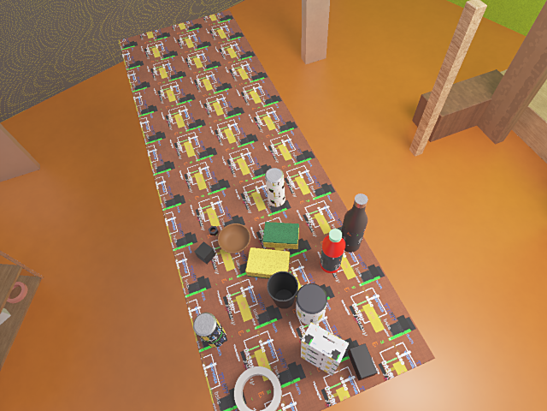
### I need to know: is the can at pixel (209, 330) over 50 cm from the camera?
Yep

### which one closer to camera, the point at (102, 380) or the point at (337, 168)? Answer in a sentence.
The point at (102, 380) and the point at (337, 168) differ in depth, and the closer of them is the point at (102, 380).

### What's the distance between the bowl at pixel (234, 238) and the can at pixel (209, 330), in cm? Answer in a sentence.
The bowl at pixel (234, 238) and the can at pixel (209, 330) sit about 32.0 cm from each other.

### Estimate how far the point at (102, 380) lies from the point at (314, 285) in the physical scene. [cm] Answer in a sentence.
The real-world distance between the point at (314, 285) and the point at (102, 380) is approximately 135.2 cm.

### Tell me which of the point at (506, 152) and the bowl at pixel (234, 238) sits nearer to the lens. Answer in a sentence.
Of the bowl at pixel (234, 238) and the point at (506, 152), the one nearer the lens is the bowl at pixel (234, 238).

